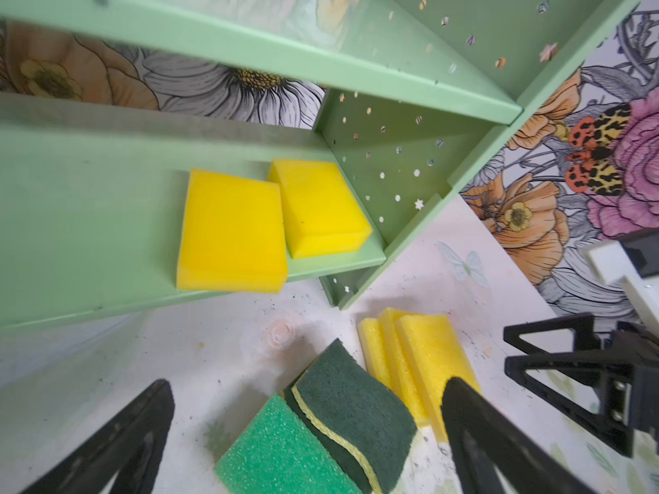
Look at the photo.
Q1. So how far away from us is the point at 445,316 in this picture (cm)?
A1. 35.8

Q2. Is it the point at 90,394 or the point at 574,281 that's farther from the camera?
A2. point at 574,281

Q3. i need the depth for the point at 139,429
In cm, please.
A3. 7.5

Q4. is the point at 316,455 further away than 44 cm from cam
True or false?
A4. False.

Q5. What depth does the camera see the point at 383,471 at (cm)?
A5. 24.4

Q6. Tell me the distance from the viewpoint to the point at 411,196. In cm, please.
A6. 26.1

